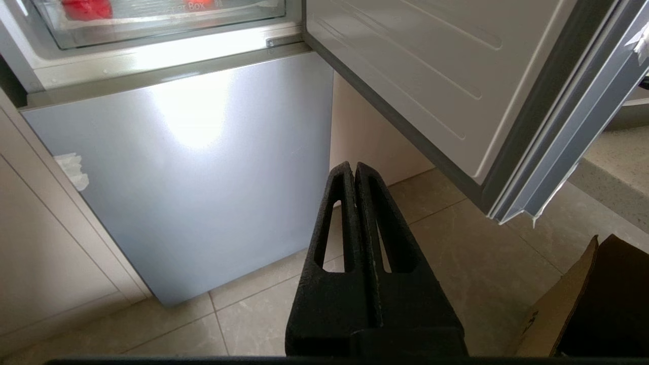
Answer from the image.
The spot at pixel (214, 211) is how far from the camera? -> 89.3 cm.
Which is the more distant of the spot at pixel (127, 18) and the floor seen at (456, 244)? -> The floor seen at (456, 244).
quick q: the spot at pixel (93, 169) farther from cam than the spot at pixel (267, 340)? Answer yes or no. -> No.
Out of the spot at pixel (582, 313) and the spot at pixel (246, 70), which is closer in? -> The spot at pixel (246, 70).
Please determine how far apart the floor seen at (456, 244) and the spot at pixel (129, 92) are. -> 117.1 cm.
